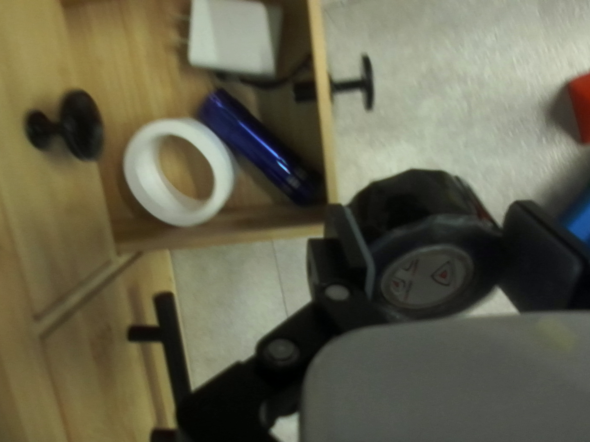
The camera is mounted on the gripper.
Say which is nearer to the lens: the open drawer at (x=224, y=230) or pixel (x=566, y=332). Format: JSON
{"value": "pixel (x=566, y=332)"}
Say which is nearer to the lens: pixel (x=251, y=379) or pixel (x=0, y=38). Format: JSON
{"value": "pixel (x=251, y=379)"}
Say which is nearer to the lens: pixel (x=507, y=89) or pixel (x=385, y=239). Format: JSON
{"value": "pixel (x=385, y=239)"}
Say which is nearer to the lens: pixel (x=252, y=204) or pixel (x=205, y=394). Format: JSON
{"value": "pixel (x=205, y=394)"}
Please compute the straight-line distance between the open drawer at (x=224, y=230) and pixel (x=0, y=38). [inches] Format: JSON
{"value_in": 5.4}
